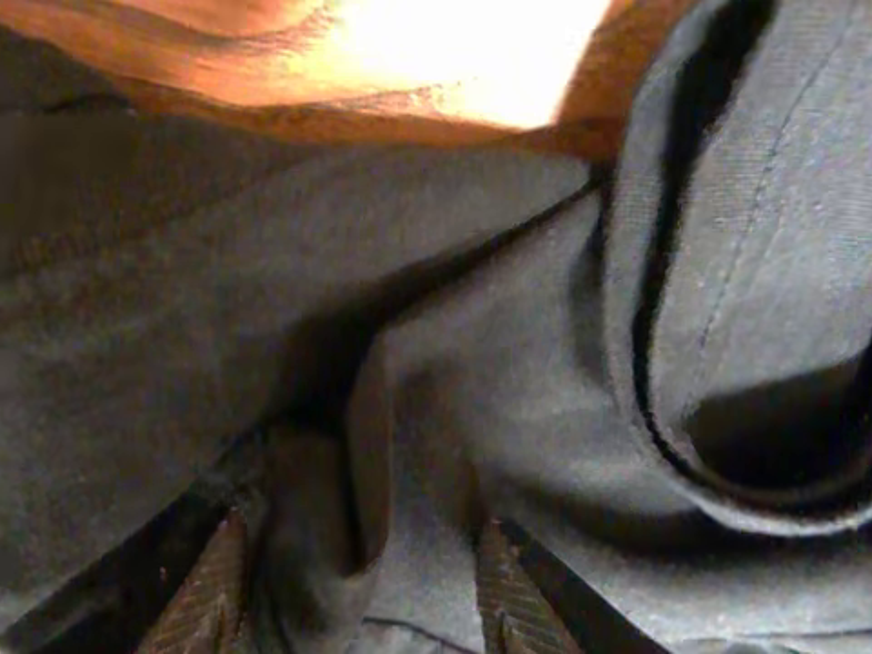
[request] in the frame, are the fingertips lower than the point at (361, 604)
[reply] no
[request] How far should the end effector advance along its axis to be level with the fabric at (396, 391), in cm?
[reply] 1.0 centimetres
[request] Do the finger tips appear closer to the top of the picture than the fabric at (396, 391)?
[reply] no
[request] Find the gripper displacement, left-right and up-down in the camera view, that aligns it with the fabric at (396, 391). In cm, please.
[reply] right by 0.6 centimetres; up by 2.2 centimetres
